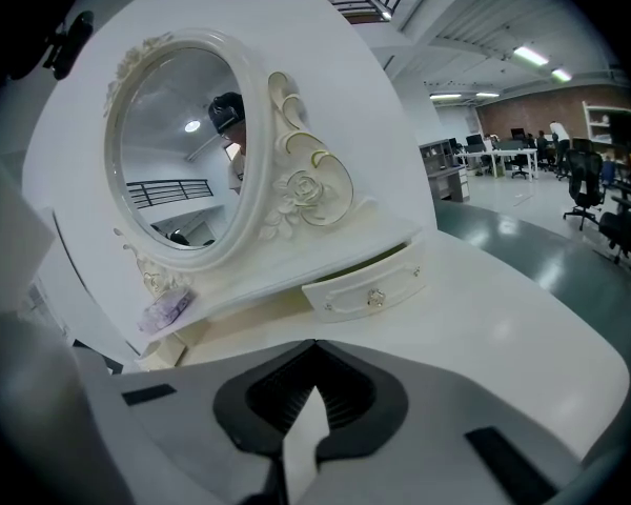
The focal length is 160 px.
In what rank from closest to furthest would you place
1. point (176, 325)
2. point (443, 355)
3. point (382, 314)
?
point (443, 355), point (382, 314), point (176, 325)

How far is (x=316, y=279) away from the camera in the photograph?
205 millimetres

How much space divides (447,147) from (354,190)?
402.8 cm

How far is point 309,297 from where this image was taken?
21.2 cm

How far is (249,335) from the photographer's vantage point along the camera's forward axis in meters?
0.288

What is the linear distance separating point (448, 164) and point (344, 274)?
13.593ft

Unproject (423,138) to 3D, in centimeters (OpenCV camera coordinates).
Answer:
(218.3, -237.5, 251.1)

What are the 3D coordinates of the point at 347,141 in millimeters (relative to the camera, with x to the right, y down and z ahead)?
(59, -209, 263)

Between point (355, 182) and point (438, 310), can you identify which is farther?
point (355, 182)

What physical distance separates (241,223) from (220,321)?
295 mm

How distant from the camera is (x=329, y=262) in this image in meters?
0.202

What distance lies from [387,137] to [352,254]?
271 mm

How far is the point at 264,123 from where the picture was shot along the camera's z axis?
0.234m

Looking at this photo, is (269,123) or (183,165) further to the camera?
(183,165)

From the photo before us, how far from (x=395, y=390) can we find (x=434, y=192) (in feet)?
12.365

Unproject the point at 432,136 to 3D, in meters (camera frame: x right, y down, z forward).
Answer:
(2.388, -2.437, 2.436)

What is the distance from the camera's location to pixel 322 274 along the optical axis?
0.653 ft

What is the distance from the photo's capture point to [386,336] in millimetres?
167

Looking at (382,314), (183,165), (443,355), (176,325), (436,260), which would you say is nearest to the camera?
(443,355)

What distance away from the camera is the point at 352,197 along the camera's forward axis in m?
0.285

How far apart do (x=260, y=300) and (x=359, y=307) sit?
0.872ft

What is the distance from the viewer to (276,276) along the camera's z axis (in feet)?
0.826
